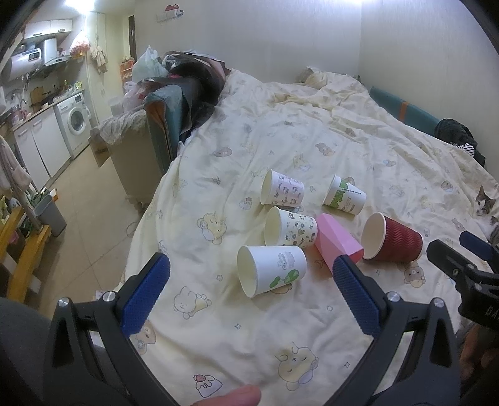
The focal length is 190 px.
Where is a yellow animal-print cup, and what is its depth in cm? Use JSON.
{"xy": [290, 227], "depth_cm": 27.6}
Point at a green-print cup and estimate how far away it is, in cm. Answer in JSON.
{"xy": [345, 195], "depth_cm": 35.0}
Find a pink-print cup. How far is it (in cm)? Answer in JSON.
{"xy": [282, 188], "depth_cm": 34.7}
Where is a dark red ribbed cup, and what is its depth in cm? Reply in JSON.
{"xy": [391, 237], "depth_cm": 25.0}
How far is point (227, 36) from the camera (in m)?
1.113
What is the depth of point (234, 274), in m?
0.274
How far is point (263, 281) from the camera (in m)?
0.212
